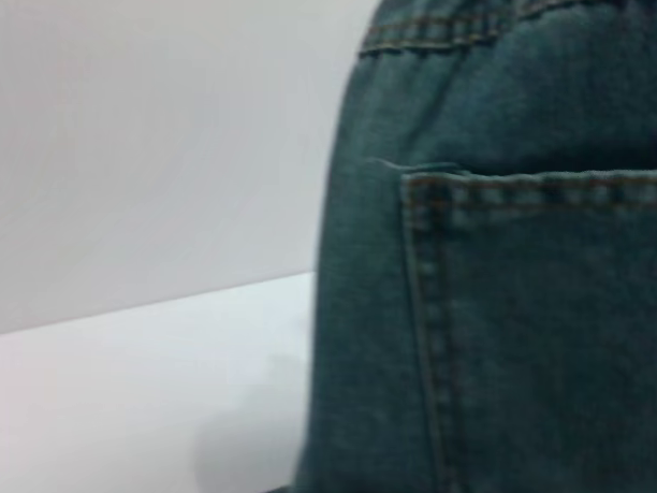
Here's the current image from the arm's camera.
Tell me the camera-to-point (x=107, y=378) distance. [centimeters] 34.3 centimetres.
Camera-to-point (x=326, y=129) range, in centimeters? 52.5 centimetres.
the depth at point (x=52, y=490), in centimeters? 25.4 centimetres.
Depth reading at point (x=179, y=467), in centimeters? 27.9 centimetres.
